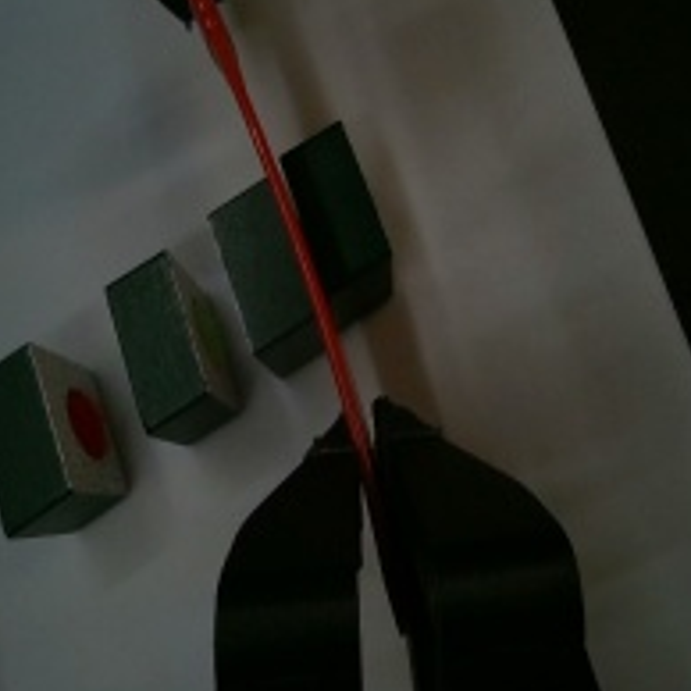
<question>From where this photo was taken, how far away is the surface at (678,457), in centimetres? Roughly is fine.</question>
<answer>Roughly 16 cm from the viewpoint.</answer>
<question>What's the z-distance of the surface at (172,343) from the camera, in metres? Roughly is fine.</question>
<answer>It's roughly 0.15 m from the lens.</answer>
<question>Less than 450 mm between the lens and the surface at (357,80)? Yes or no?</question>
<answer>yes</answer>
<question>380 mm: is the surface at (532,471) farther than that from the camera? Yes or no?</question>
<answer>no</answer>
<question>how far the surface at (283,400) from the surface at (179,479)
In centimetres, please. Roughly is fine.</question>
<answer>roughly 4 cm</answer>
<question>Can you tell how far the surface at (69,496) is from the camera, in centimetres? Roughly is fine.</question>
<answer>About 15 cm from the camera.</answer>
